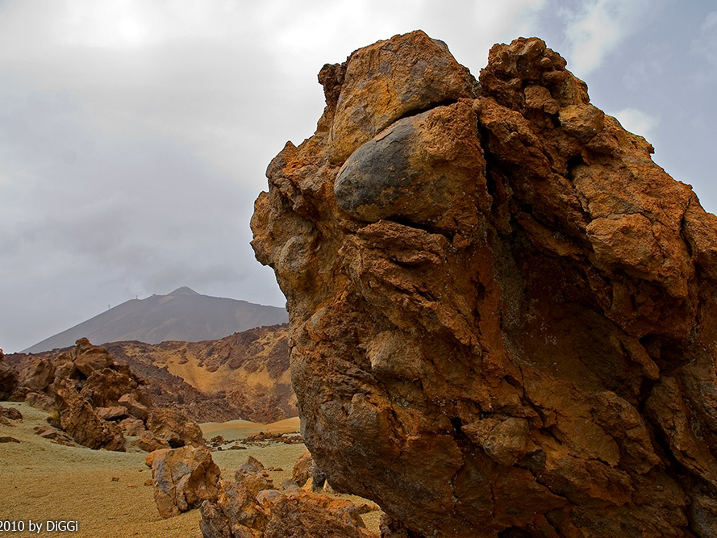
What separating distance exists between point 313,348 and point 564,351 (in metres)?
2.86

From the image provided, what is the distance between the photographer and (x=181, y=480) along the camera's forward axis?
9.51 metres

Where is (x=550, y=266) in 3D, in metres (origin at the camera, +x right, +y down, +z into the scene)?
(2.13, -0.03, 4.86)

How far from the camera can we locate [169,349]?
60483 mm

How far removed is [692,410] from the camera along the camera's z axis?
4.41m

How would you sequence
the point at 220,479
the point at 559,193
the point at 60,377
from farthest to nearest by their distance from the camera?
1. the point at 60,377
2. the point at 220,479
3. the point at 559,193

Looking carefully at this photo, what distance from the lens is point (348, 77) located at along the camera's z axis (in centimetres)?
554

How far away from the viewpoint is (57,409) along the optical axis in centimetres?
1964

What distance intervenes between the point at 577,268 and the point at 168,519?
8649mm

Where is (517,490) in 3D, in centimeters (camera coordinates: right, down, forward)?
(165, 230, 457)

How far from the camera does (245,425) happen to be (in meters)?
34.2

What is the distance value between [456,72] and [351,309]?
112 inches

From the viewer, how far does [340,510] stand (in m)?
5.89

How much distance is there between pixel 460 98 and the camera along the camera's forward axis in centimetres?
458

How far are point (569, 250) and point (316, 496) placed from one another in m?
4.64

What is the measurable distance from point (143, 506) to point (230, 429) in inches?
879

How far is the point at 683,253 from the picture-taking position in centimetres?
407

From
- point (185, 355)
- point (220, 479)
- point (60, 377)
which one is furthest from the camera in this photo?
point (185, 355)

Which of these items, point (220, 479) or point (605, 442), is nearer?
point (605, 442)

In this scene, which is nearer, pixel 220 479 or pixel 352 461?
pixel 352 461

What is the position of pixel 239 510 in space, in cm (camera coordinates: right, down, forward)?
(-168, 340, 637)

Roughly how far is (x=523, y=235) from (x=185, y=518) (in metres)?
8.07
